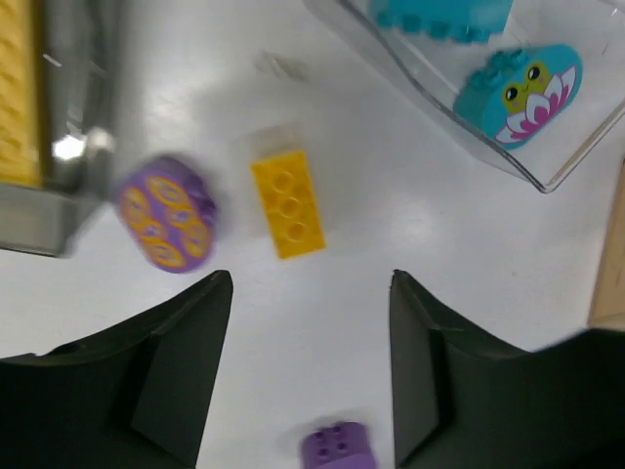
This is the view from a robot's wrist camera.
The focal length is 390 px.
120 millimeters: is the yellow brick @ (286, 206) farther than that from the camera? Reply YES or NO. YES
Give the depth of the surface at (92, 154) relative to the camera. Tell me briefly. Around 216 millimeters.
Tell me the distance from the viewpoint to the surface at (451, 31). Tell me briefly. Estimated at 193 millimeters.
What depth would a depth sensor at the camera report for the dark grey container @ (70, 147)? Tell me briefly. It's 213 millimeters away.
